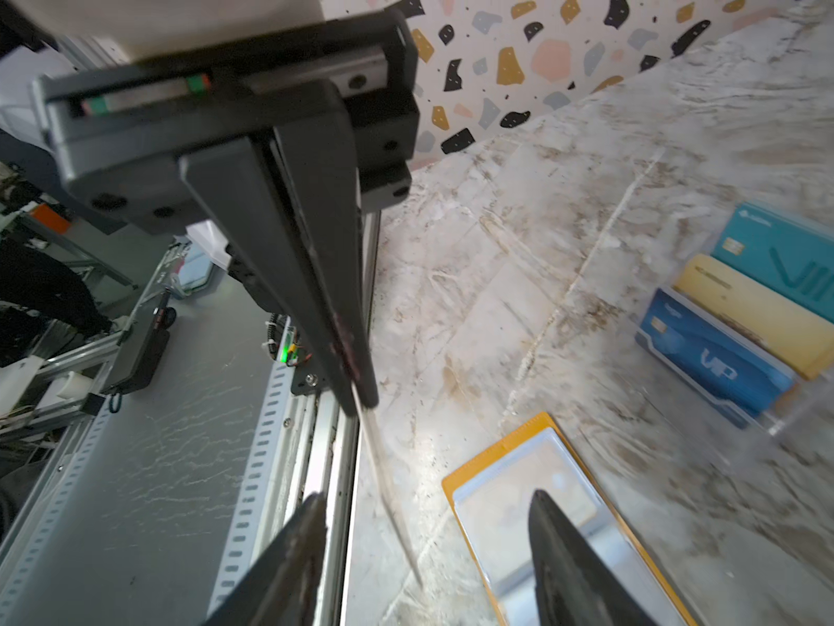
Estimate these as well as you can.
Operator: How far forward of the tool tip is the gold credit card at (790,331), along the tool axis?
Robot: 0.12 meters
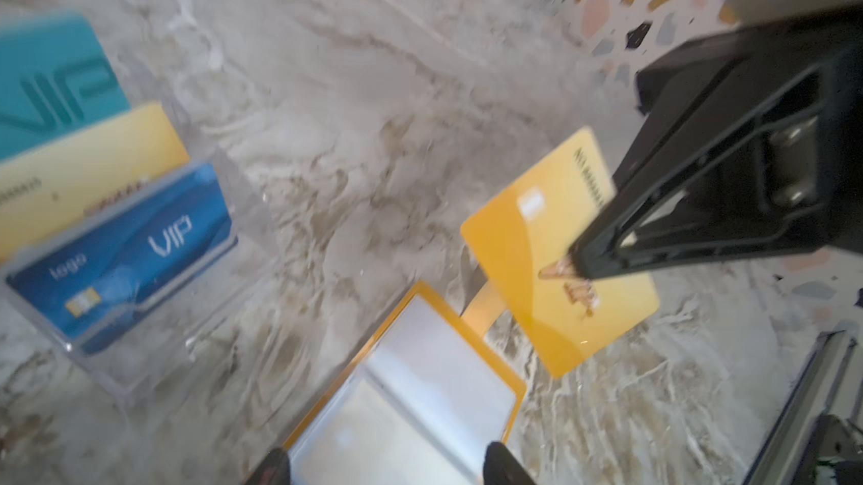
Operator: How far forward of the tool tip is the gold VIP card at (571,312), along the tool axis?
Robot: 0.06 meters
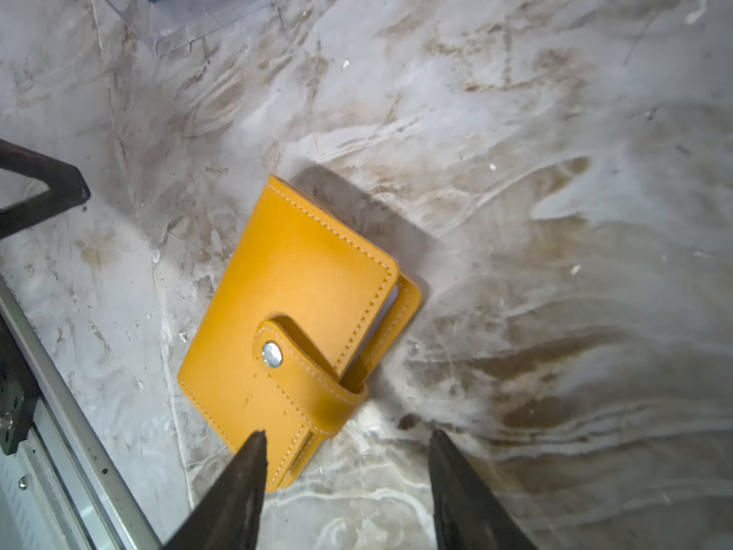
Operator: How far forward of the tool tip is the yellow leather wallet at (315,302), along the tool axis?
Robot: 0.03 meters
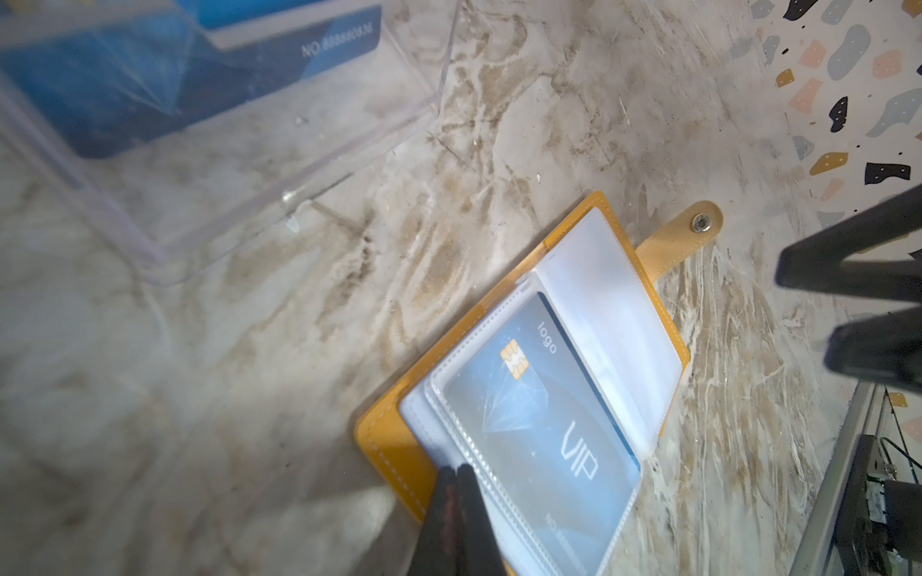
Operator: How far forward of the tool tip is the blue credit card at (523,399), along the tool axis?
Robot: 0.02 meters
